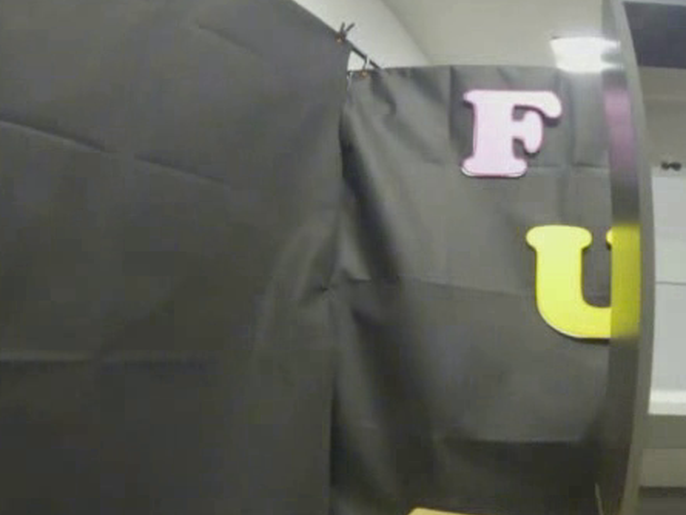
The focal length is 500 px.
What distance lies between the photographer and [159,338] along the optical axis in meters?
0.82

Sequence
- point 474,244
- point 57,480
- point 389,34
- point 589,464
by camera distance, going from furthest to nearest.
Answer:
1. point 389,34
2. point 474,244
3. point 589,464
4. point 57,480

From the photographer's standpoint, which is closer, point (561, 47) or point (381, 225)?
point (381, 225)

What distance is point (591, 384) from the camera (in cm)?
97.5

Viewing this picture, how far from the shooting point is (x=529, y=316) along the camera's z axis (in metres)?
1.07

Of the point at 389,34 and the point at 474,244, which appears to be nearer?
the point at 474,244

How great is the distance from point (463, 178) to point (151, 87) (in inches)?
33.47

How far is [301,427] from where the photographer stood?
1.09 m

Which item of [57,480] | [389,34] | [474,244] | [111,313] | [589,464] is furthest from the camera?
[389,34]

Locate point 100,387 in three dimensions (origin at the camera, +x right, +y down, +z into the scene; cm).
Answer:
(-40.0, 22.2, 70.6)

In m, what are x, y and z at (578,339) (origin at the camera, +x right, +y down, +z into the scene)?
(0.542, 0.209, 1.026)

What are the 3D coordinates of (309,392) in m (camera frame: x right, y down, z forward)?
(-0.087, 0.362, 1.136)

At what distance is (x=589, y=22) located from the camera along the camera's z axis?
2591 millimetres

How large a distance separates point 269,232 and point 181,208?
25.6cm

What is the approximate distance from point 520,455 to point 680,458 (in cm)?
49.2

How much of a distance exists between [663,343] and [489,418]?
51.3 centimetres

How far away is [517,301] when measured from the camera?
1.08 m

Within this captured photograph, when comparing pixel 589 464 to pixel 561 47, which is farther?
pixel 561 47

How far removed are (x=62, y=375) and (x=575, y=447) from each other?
1.04m

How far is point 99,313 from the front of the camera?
0.73 metres

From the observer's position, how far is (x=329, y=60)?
144.3cm

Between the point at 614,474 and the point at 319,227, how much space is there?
3.238 ft

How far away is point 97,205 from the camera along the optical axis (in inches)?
29.70
